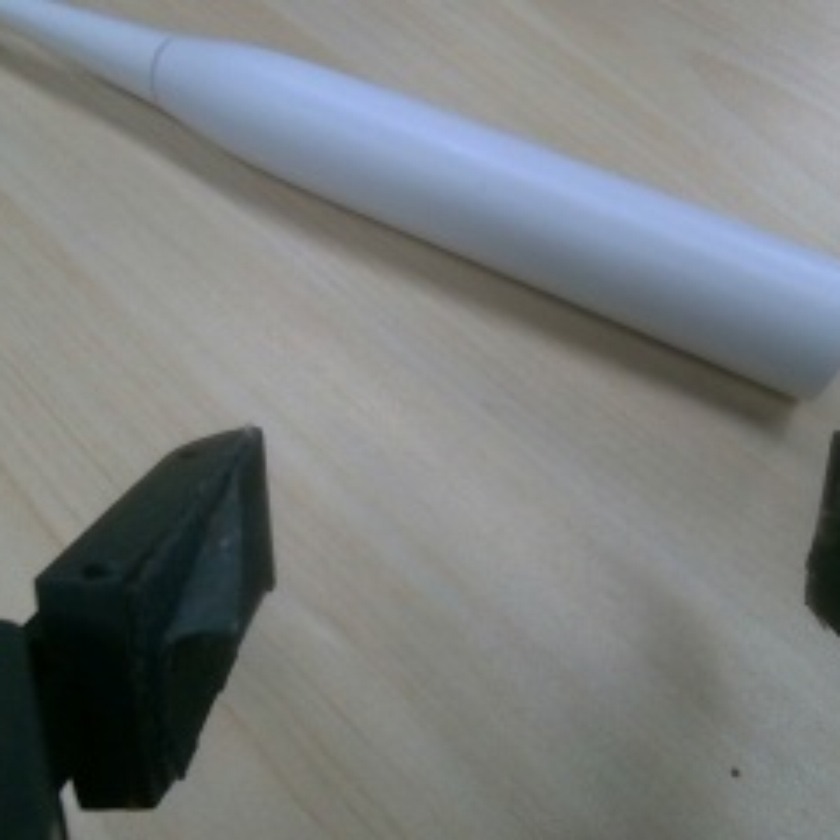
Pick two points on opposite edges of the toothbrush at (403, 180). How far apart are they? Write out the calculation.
True size ≈ 2.5 cm
Endpoints: (386, 225), (432, 107)
Apparent size = √((432 - 386)² + (225 - 107)²) = 127 px
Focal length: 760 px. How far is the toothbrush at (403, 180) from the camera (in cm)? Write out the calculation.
Depth = focal length · true size / apparent size = 760 · 2.5 / 127 = 15.0 cm
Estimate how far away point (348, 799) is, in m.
0.119
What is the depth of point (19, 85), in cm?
17.5
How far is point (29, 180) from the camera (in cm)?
16.4
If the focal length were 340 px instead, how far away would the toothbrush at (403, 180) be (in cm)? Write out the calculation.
Depth = focal length · true size / apparent size = 340 · 2.5 / 127 = 6.7 cm
